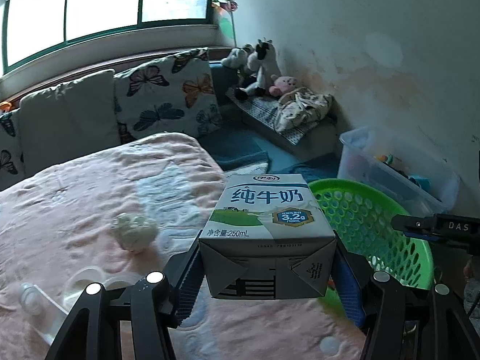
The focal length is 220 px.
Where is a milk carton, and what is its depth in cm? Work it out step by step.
Location: (267, 232)
Edges: (197, 237), (335, 237)
Size in pixels = 335 - 197 = 138 px
Real size ~ 6.2 cm
Distance from the camera = focal length * real size / size in pixels = 220 * 6.2 / 138 = 9.9 cm
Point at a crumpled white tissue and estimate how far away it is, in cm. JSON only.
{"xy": [134, 233], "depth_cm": 22.3}
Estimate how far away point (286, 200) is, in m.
0.133
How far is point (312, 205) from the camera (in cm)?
12.7
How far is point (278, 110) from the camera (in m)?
1.058
